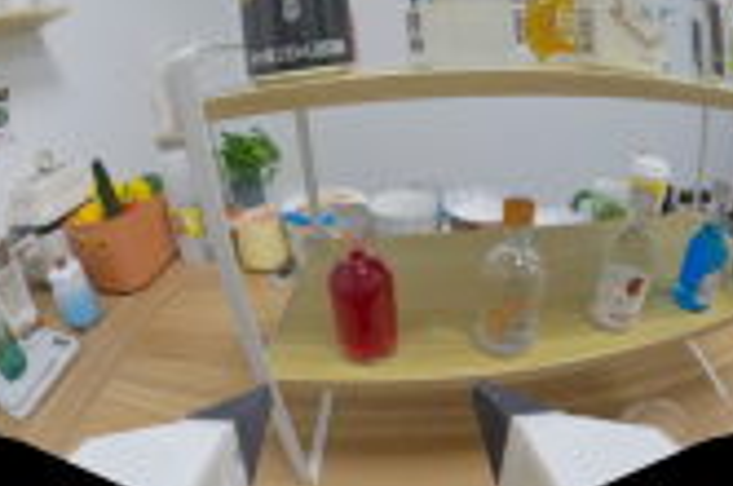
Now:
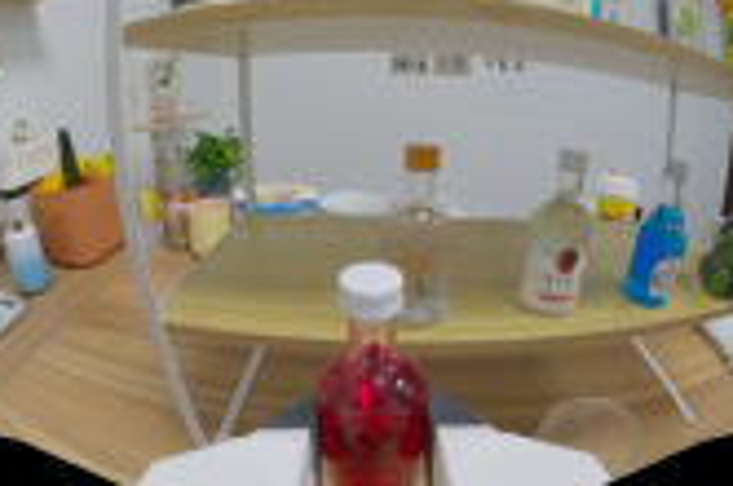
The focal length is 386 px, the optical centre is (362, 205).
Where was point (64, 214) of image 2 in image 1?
[107, 244]
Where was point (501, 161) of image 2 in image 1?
[526, 134]
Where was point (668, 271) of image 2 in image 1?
[713, 282]
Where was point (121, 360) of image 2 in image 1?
[195, 390]
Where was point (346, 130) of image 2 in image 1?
[370, 115]
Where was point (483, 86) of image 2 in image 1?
hidden
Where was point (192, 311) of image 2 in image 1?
[298, 362]
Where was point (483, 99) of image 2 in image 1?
hidden
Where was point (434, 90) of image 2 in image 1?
hidden
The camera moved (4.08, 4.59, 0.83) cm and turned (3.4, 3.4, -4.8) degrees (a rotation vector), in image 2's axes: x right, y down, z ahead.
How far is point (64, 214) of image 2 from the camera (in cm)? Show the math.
In image 1: (107, 244)
Lens distortion: too large to triangulate
Depth by eye: about 51.5 cm
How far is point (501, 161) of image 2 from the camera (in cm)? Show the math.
In image 1: (526, 134)
Lens distortion: too large to triangulate
Depth by eye: about 199.3 cm
